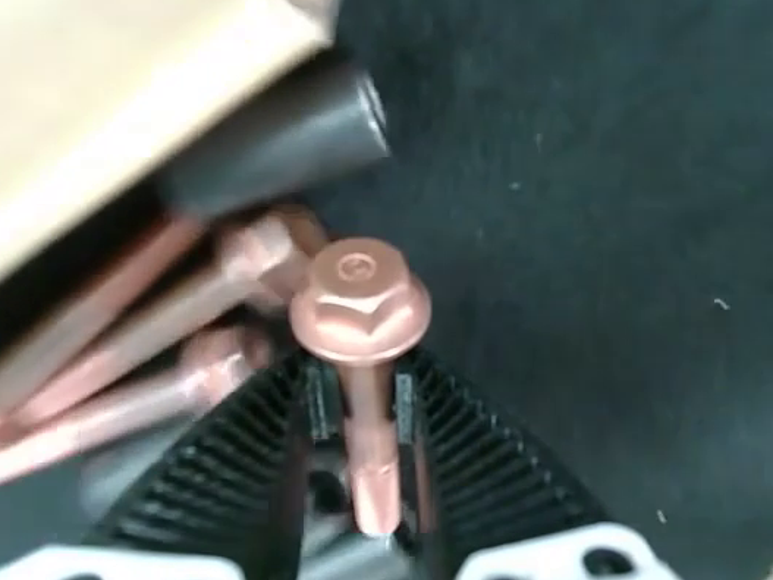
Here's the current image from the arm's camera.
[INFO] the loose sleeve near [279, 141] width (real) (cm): 1.8
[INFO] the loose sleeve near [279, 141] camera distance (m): 0.116
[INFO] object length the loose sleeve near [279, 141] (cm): 4.2
